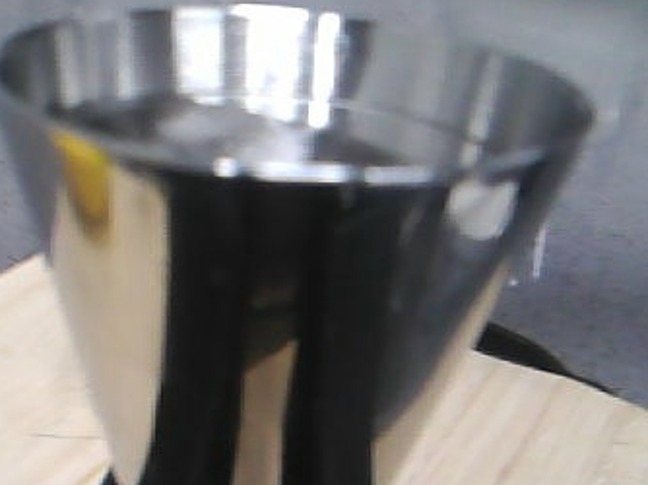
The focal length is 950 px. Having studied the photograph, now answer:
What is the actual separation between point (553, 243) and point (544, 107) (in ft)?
1.175

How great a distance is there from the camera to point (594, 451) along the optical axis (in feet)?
0.956

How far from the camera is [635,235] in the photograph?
0.464 meters

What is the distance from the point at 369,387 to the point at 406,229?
1.4 centimetres

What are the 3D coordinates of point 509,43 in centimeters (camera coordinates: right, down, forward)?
(13.5, -14.6, 71.7)

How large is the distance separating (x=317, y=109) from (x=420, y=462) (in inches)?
7.22

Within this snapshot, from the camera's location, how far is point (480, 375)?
1.039 feet

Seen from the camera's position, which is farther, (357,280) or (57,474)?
(57,474)

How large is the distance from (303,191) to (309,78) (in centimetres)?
5.7

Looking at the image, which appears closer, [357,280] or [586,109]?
[357,280]

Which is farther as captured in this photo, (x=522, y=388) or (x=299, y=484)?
(x=522, y=388)

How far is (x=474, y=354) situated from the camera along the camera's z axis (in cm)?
32.6

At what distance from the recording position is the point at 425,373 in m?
0.073

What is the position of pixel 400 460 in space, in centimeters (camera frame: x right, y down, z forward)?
(0.6, 1.8, 8.1)

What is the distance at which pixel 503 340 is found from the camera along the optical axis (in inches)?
13.72

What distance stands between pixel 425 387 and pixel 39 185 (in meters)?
0.033

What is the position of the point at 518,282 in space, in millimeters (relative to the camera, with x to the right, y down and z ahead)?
(81, 17, 410)

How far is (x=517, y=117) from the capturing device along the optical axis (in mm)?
101

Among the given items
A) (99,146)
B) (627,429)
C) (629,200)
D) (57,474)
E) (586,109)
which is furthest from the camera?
(629,200)

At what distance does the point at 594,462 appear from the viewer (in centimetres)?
28.6

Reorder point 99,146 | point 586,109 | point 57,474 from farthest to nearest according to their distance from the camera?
point 57,474, point 586,109, point 99,146

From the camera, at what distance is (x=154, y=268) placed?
62 mm

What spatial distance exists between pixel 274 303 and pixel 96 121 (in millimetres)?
42
